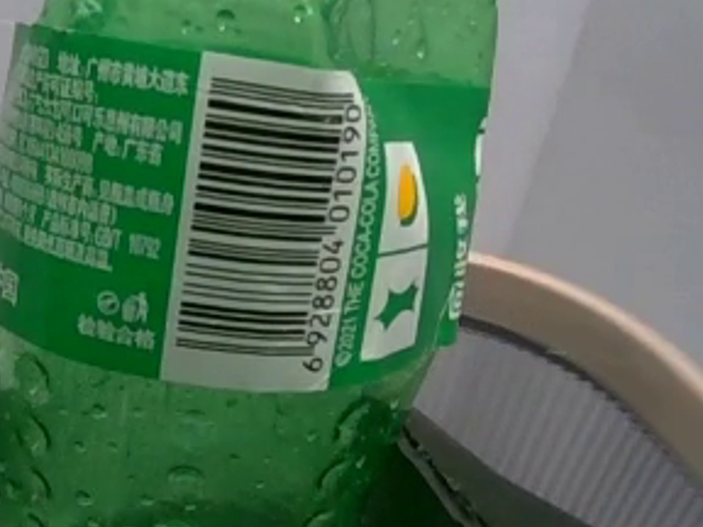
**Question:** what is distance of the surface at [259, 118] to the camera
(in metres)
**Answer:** About 0.094 metres

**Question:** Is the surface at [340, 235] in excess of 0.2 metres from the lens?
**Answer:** Nope

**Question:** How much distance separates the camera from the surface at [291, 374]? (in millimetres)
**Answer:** About 103 millimetres

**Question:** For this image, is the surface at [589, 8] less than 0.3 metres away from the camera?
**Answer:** Nope

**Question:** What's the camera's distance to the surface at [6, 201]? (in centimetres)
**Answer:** About 10.3 centimetres

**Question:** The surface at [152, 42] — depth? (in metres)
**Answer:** About 0.093 metres

